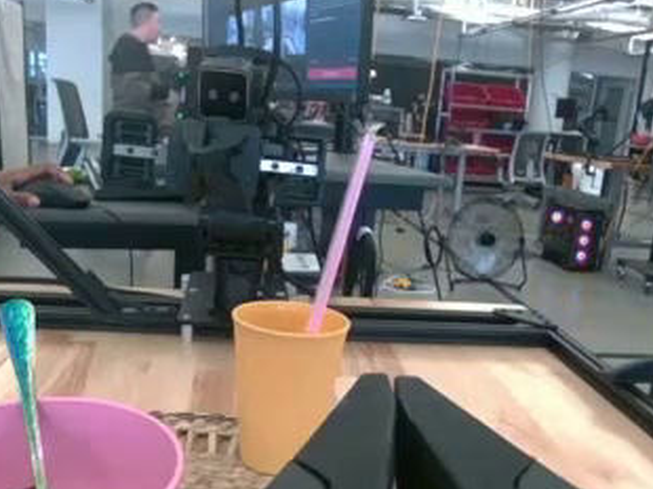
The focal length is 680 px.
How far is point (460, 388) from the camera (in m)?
0.675
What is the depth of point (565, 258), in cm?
538.0
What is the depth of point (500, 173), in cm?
552.5
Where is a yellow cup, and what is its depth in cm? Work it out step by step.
Pixel: (287, 359)
Edge pixels: (236, 387), (333, 387)
Size in pixels = 333 - 236 = 97 px
Actual size: about 6.7 cm
Distance from the camera = focal length * actual size / size in pixels = 680 * 6.7 / 97 = 47.0 cm
